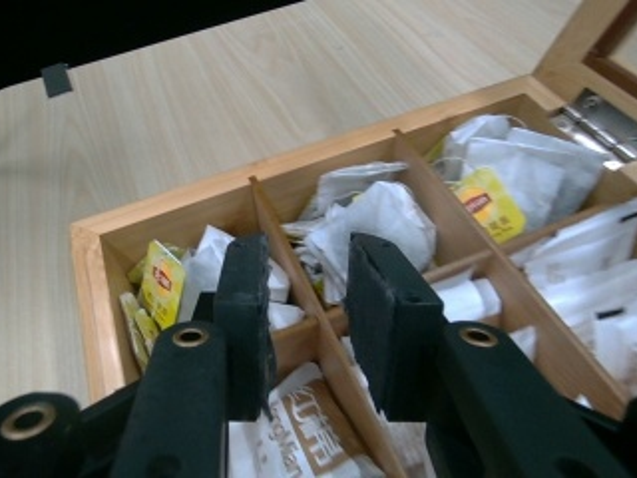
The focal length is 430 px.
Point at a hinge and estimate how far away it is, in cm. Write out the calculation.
Location: (600, 126)
Edge pixels: (593, 147), (619, 109)
Size in the image = √((619 − 593)² + (147 − 109)²) = 46 px
Actual size ≈ 1.9 cm
Distance from the camera = focal length × actual size / size in the image = 430 × 1.9 / 46 = 17.8 cm
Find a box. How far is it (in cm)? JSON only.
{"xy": [253, 196], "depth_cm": 19.0}
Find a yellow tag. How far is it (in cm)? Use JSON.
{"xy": [164, 277], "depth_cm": 17.6}
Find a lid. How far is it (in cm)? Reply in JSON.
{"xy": [620, 50], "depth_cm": 18.7}
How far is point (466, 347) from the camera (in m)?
0.07
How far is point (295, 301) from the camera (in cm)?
16.4
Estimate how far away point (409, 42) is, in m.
0.36
